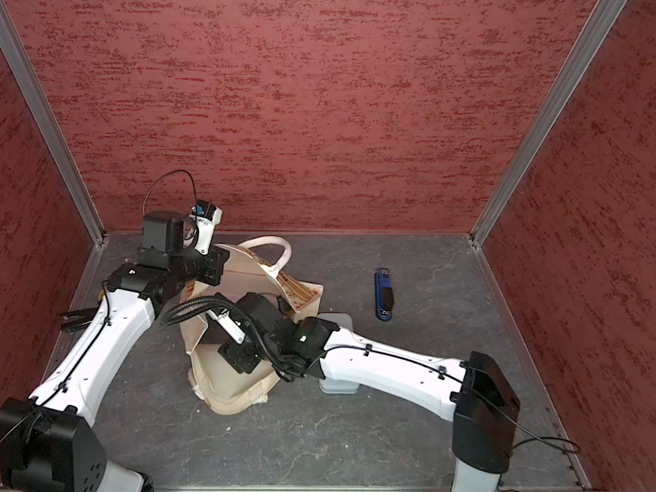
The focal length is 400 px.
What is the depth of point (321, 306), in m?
1.029
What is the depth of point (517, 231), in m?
1.102
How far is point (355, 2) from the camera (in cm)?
77.3
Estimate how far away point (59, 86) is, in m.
0.912
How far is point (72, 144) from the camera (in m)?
1.031
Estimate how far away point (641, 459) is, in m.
0.723
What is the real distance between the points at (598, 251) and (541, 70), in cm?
41.8
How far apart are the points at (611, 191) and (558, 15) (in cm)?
36.8
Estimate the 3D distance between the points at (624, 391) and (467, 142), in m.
0.642
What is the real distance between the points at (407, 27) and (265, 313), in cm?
66.0
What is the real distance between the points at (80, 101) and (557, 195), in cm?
114.7
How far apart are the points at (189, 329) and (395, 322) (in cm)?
53.0
